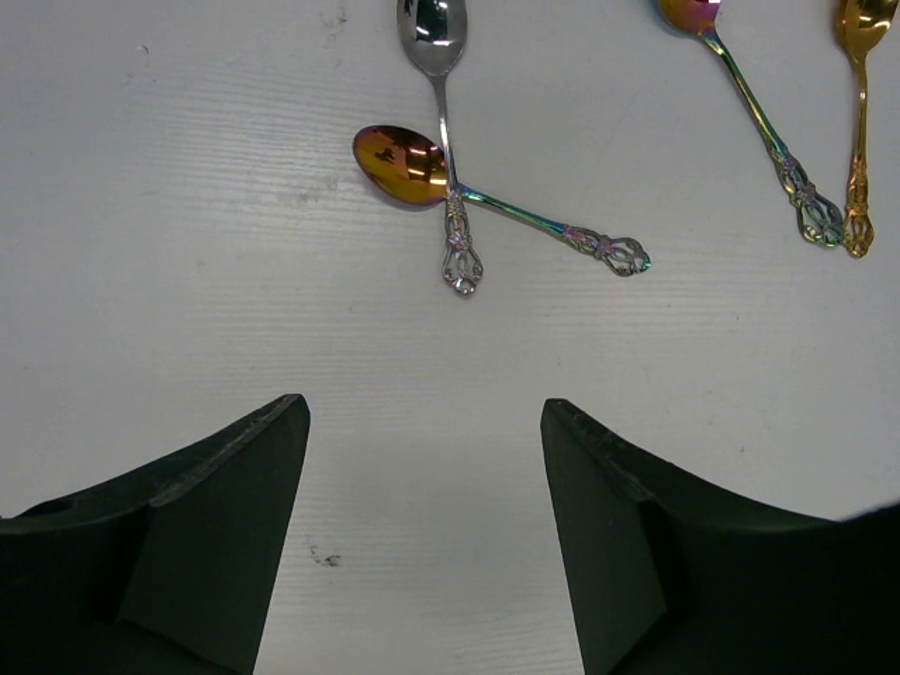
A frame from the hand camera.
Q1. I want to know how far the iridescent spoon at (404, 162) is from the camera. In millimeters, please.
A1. Maybe 259mm.

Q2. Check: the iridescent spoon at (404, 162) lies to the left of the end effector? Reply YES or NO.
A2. YES

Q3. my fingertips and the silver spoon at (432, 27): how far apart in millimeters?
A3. About 201mm from the silver spoon at (432, 27).

